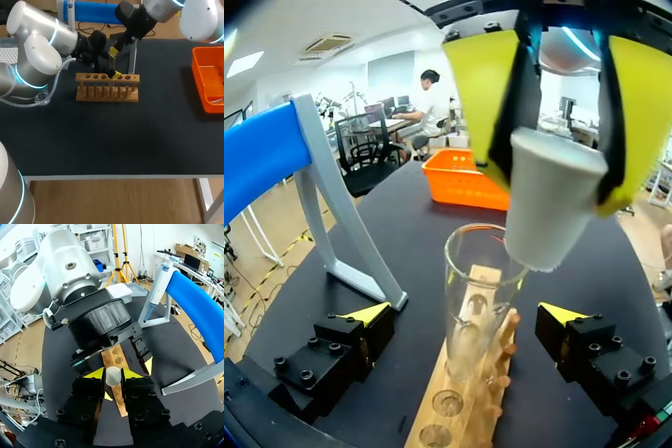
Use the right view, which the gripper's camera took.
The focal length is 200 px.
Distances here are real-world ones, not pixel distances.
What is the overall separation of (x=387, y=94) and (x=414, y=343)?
6.222 metres

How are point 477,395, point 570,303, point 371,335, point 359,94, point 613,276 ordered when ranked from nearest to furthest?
point 371,335 < point 477,395 < point 570,303 < point 613,276 < point 359,94

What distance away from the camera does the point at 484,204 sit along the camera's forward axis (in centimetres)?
42.1

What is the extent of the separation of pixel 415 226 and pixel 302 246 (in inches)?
68.35

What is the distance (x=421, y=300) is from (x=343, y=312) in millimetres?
118

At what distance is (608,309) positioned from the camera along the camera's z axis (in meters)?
0.209

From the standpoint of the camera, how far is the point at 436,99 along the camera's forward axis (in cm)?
203.2

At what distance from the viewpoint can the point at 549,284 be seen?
0.264 metres

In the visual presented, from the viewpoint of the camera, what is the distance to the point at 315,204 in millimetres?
230

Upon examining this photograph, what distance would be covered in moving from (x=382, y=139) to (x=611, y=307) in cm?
181.2

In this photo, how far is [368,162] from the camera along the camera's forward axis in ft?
5.320

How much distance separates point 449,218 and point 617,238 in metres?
0.398

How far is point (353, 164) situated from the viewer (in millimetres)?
1470

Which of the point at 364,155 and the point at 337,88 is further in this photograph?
the point at 337,88

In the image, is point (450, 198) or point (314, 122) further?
point (450, 198)

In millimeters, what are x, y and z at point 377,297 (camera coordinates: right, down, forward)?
(-98, 99, 247)

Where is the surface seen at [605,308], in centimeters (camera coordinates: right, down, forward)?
(24.0, 12.9, 21.2)

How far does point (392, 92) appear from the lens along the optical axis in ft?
15.206

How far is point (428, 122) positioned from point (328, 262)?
2.328 metres

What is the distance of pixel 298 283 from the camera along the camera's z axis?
0.271 metres

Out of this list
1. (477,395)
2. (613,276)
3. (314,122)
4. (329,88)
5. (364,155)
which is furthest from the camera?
(329,88)

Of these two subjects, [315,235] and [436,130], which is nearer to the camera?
[315,235]

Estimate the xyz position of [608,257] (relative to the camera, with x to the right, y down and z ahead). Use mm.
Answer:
(315, 65, 293)
